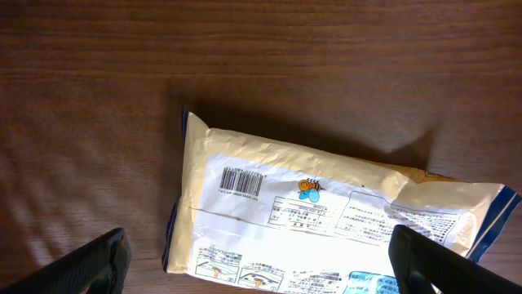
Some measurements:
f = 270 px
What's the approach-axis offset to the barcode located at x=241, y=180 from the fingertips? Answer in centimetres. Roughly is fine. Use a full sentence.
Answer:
Depth-wise, along the approach, the barcode located at x=241, y=180 lies in front of the fingers by 7 cm.
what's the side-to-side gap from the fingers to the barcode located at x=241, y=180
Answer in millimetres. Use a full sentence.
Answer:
The left/right displacement of the barcode located at x=241, y=180 relative to the tool tip is 12 mm left.
